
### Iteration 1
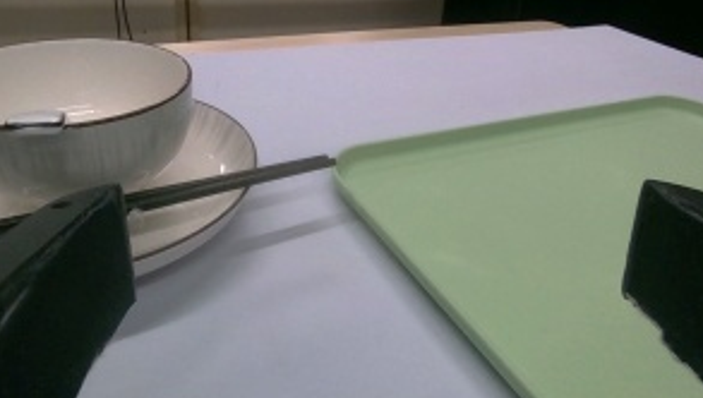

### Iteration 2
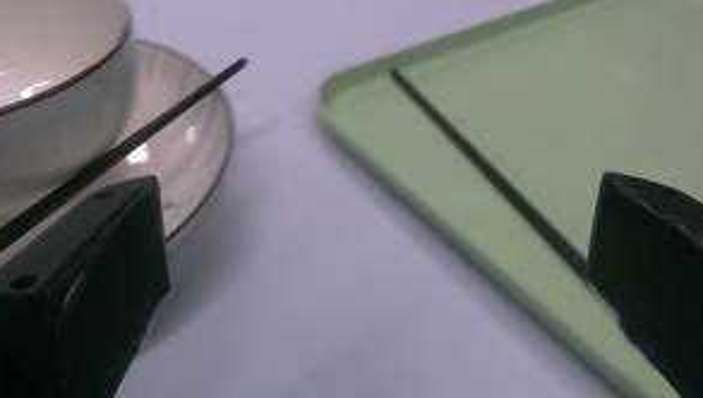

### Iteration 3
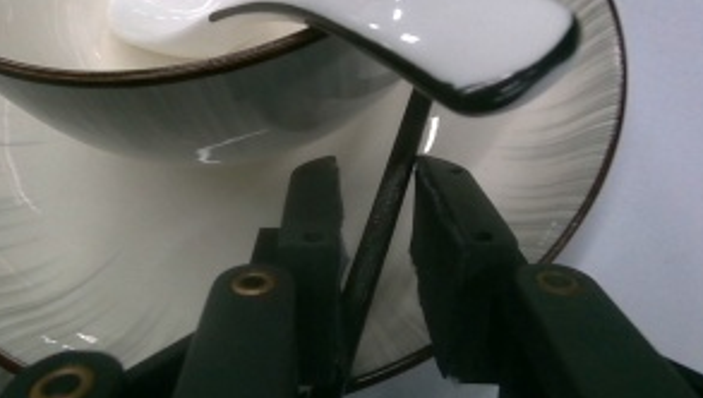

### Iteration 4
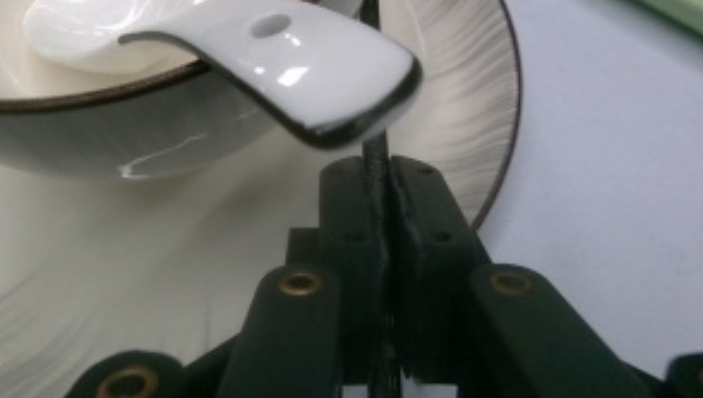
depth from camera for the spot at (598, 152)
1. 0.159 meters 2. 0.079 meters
1
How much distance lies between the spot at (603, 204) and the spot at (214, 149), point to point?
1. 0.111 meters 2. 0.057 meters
1
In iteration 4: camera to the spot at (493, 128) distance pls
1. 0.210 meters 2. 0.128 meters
2
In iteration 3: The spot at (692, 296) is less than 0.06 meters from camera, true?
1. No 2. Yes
1
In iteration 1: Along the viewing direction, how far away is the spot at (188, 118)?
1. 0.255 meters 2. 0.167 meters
1
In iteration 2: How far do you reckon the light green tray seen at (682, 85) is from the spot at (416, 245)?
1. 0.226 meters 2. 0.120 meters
1
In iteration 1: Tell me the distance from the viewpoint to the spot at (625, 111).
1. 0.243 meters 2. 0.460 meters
2
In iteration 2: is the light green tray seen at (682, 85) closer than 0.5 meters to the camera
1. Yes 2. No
1
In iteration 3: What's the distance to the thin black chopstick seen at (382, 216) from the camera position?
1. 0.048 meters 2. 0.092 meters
2
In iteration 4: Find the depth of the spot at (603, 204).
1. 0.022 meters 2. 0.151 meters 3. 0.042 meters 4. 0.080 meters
2
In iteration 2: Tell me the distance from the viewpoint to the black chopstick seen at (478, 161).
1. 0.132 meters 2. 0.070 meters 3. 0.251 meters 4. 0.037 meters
3
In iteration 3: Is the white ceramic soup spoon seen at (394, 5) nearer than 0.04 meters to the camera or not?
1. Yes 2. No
2
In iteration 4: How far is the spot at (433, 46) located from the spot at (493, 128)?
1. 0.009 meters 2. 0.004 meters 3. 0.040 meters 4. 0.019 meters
3
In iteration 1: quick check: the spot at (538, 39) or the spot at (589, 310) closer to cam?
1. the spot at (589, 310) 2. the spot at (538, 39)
1
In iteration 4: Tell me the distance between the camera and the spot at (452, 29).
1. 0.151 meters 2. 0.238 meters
1
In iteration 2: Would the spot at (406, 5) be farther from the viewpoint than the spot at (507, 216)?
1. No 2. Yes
2
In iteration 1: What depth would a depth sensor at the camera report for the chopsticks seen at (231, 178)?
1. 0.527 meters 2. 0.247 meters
2
